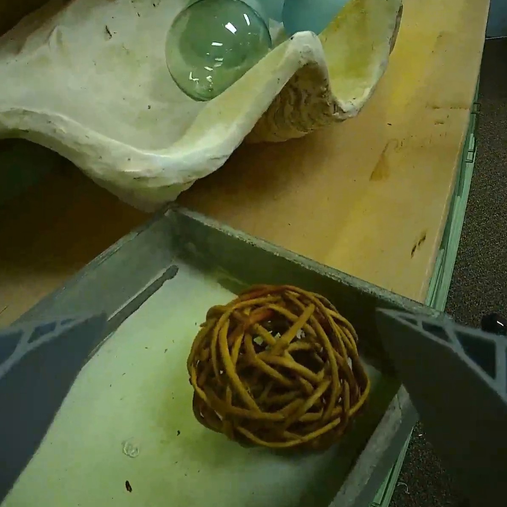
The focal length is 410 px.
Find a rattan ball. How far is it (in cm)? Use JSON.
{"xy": [277, 376], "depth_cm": 16.1}
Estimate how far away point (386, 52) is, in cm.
33.8
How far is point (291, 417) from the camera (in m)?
0.156
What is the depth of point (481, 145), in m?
1.656
